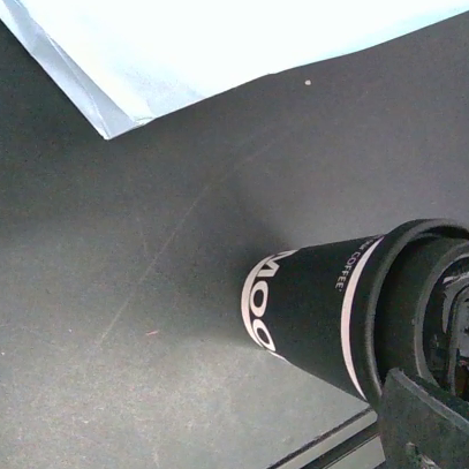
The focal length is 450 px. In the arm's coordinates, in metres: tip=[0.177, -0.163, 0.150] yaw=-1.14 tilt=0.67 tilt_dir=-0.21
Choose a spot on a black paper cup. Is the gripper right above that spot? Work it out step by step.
Black paper cup: at (318, 308)
Spot straight below the gripper: (54, 323)
Offset right in the picture ≈ 0.099 m
Offset up in the picture ≈ 0.012 m
Picture right, in the arm's axes = (cos(yaw), sin(yaw)) = (cos(-1.14), sin(-1.14)) = (0.418, -0.909)
Picture up, in the arm's axes = (-sin(yaw), cos(yaw)) = (0.909, 0.418)
Move = offset right × picture right + offset up × picture up = 0.099 × (0.418, -0.909) + 0.012 × (0.909, 0.418) = (0.052, -0.085) m
Goal = tip + move = (0.177, -0.163) + (0.052, -0.085) = (0.229, -0.248) m
Distance to move = √(0.052² + (-0.085)²) = 0.100 m
Lined up (within 0.02 m)? 0.100 ≥ 0.02, so no
